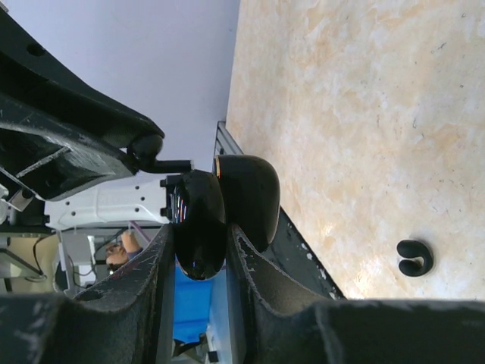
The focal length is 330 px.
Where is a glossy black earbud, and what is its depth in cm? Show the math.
Pixel: (414, 249)
Edges: (415, 240), (415, 276)
Apparent span = 276 - 240 = 36 px
Actual span: about 2.5 cm
Distance from the camera = focal length * actual span / apparent span = 330 * 2.5 / 36 = 22.9 cm
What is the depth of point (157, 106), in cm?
77.2
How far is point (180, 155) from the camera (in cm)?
84.5
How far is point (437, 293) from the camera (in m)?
0.221
